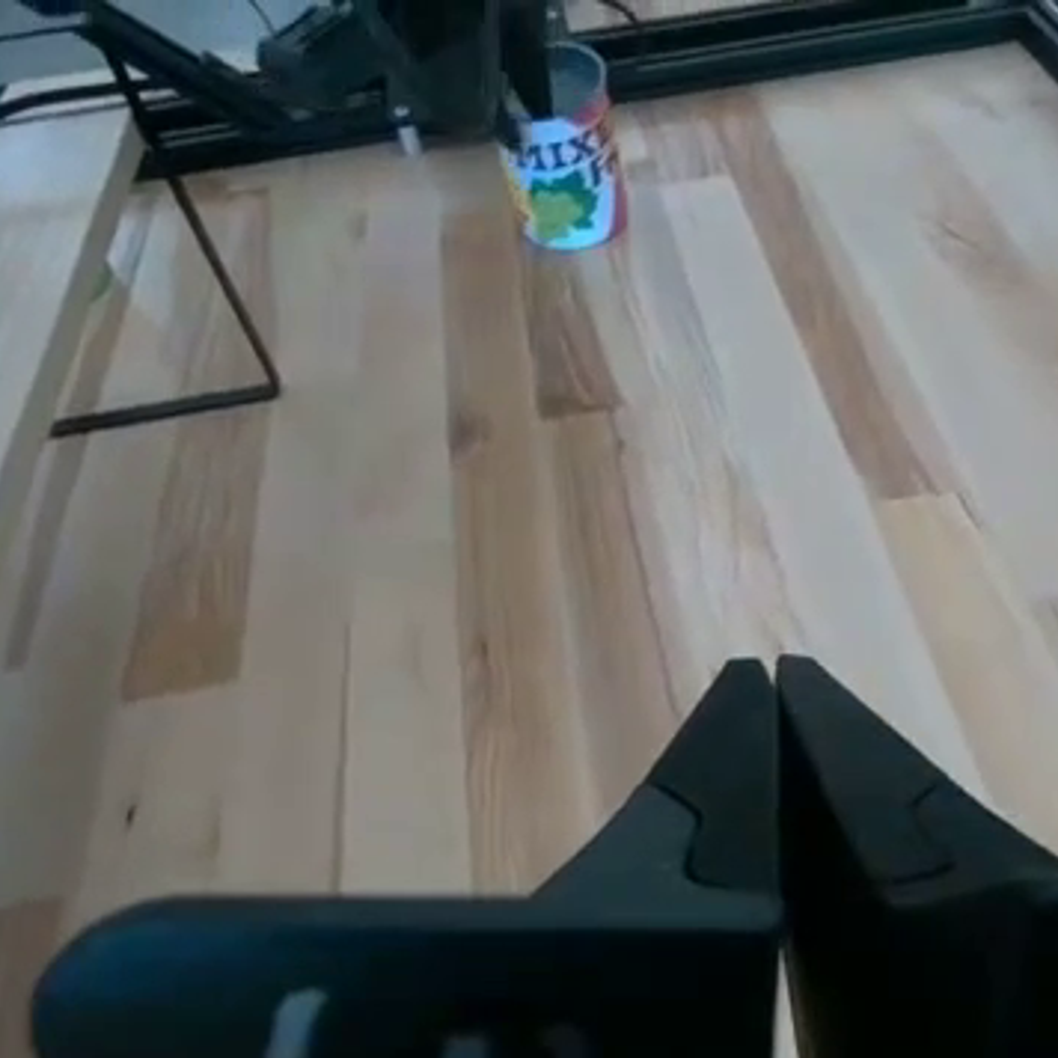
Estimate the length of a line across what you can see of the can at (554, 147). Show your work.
Actual size ≈ 5.6 cm
Endpoints: (503, 155), (609, 139)
Apparent size = √((609 − 503)² + (155 − 139)²) = 107 px
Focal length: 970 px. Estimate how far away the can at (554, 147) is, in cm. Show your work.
Distance = focal length × actual size ÷ apparent size = 970 × 5.6 ÷ 107 = 50.8 cm
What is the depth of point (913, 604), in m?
0.38
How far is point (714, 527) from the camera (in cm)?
41.2
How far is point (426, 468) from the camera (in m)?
0.45
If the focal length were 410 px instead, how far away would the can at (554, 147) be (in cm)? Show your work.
Distance = focal length × actual size ÷ apparent size = 410 × 5.6 ÷ 107 = 21.5 cm
